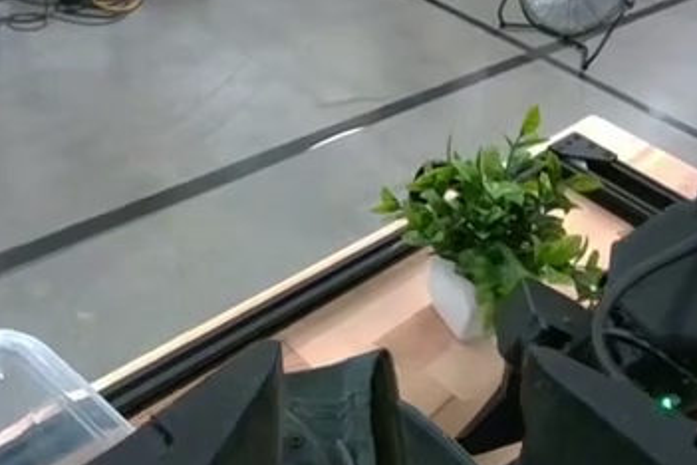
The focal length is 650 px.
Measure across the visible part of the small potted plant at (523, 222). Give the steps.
True size: about 15.2 cm
Opposite edges: (429, 280), (595, 179)
Apparent size = sqrt((595 - 429)^2 + (280 - 179)^2) = 194 px
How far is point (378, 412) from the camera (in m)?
0.412
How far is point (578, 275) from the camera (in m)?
0.485
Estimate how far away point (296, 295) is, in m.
0.532
